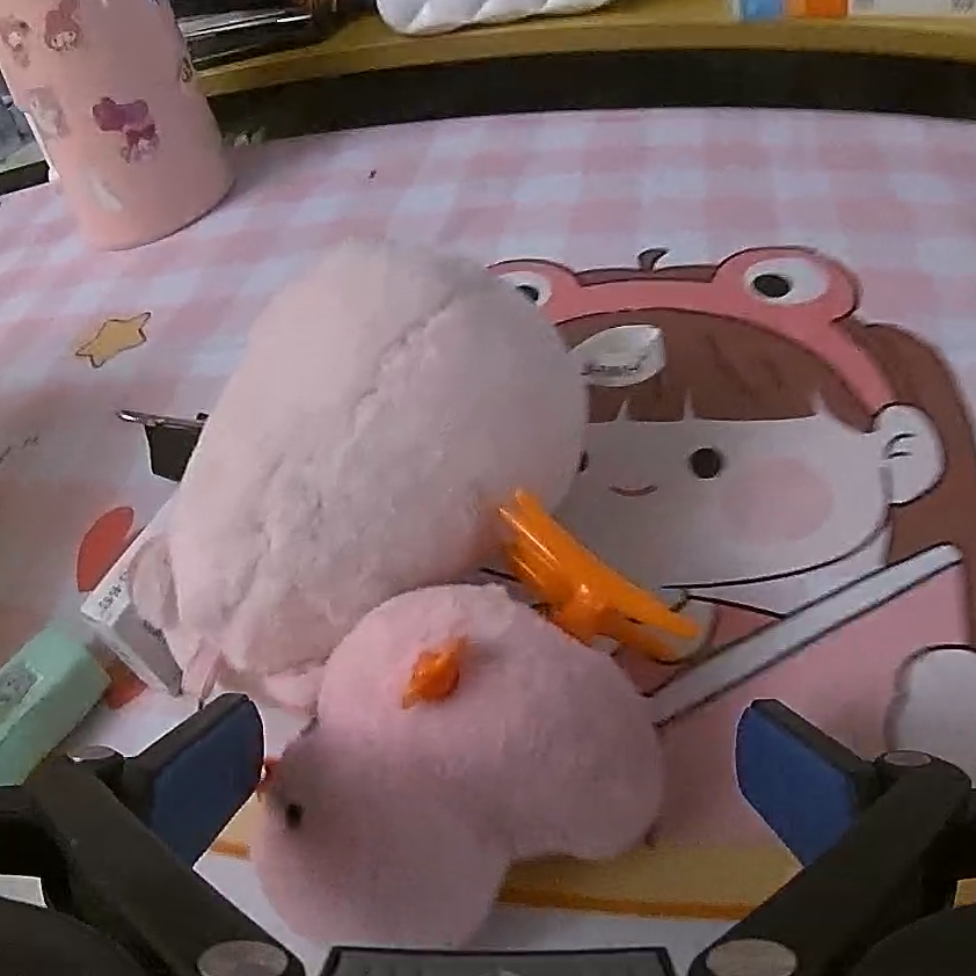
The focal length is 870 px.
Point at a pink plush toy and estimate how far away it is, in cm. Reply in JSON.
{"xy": [471, 742], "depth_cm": 13.8}
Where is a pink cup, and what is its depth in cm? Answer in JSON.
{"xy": [85, 36], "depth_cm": 31.6}
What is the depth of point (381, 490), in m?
0.161
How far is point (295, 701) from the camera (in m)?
0.172
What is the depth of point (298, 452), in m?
0.161
